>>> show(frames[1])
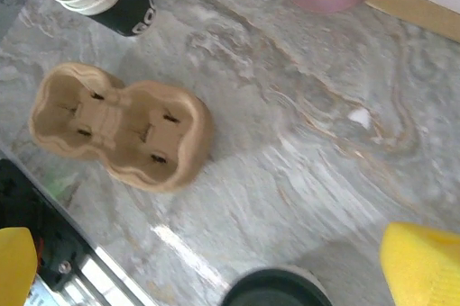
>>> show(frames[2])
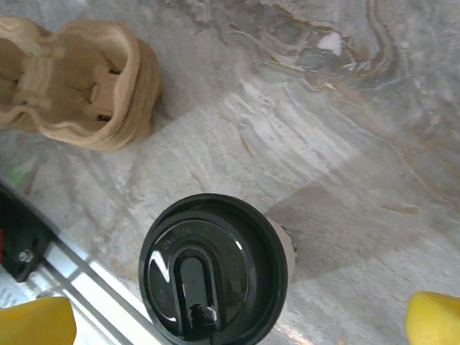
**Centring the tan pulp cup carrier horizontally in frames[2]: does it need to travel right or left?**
right

